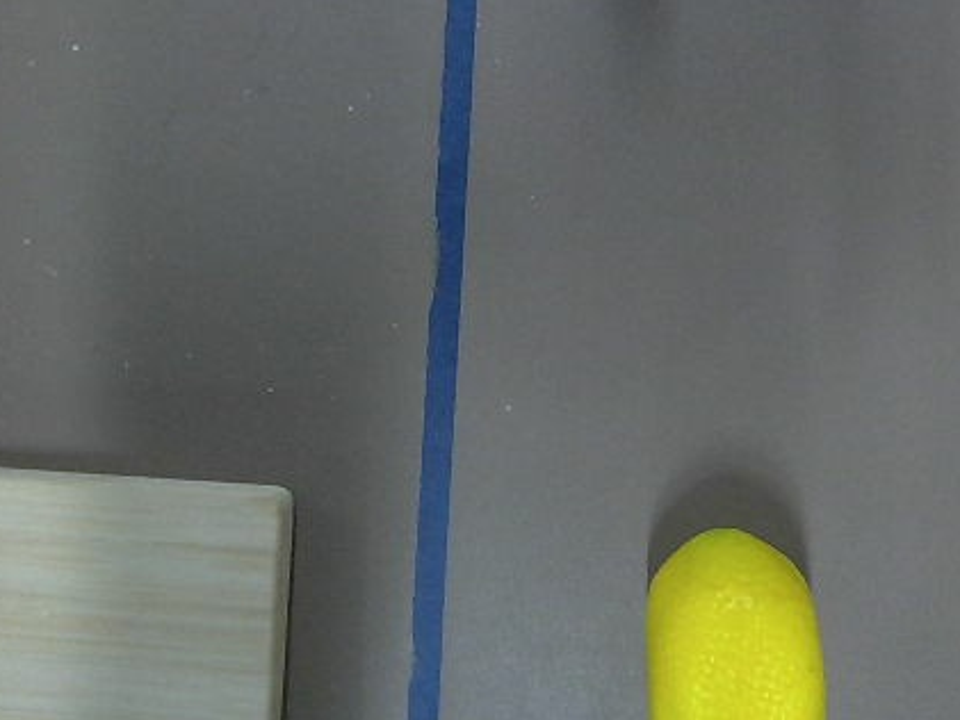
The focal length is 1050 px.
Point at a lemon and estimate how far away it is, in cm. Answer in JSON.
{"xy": [737, 675], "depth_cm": 30.3}
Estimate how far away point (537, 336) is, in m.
0.345
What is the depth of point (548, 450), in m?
0.345
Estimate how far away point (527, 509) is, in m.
0.345
